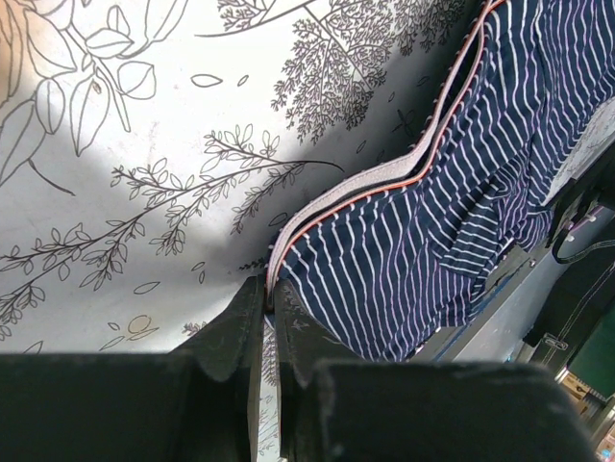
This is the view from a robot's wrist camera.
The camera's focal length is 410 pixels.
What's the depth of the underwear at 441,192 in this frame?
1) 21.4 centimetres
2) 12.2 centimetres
1
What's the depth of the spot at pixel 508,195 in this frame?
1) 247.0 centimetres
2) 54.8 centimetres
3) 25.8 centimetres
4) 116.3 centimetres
3
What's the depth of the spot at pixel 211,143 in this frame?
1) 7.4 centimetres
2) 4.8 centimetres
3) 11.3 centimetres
3
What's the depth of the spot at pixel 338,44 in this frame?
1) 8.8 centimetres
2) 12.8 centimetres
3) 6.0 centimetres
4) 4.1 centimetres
2
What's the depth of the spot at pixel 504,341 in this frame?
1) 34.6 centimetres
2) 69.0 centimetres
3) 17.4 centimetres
2
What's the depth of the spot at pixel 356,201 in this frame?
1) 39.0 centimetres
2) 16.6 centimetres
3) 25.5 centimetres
2
